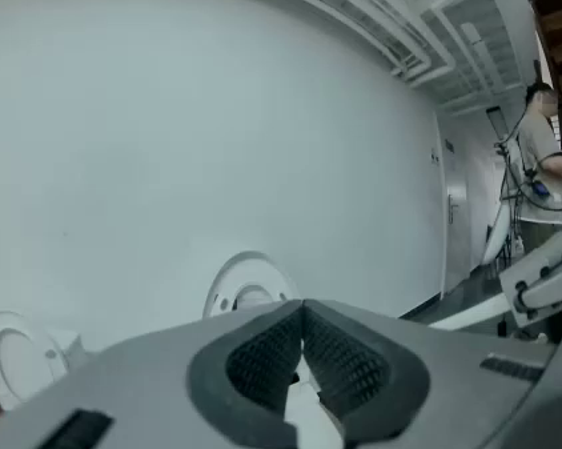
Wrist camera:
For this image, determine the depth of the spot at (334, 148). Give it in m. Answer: about 1.05 m
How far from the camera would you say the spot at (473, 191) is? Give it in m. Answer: about 2.19 m
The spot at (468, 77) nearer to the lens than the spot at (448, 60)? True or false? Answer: false
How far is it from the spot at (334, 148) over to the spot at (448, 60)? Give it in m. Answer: about 1.36 m
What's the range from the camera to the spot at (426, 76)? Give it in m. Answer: about 1.25 m
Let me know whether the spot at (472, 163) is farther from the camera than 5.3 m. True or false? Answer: false
